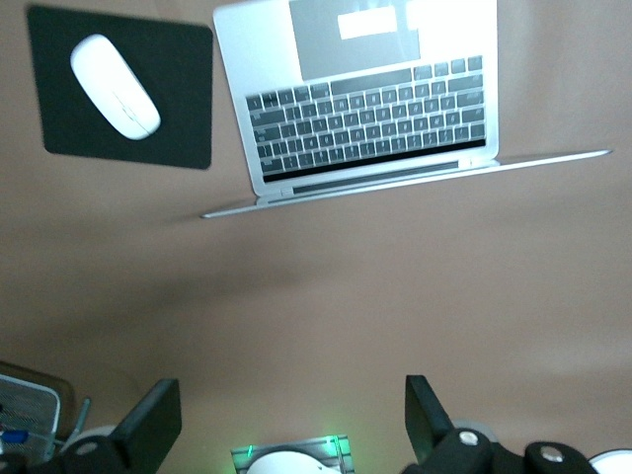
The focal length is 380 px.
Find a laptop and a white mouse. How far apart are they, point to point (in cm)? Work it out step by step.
Laptop: at (358, 94), depth: about 44.1 cm
White mouse: at (104, 74), depth: about 42.2 cm
Offset across the image: about 28.6 cm
Depth offset = 44.1 - 42.2 = 1.9 cm
Straight-line distance = sqrt(offset across the image^2 + depth offset^2) = sqrt(28.6^2 + 1.9^2) = 28.7 cm
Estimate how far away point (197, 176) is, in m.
0.481
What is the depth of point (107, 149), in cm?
47.1
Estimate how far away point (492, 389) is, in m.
0.586
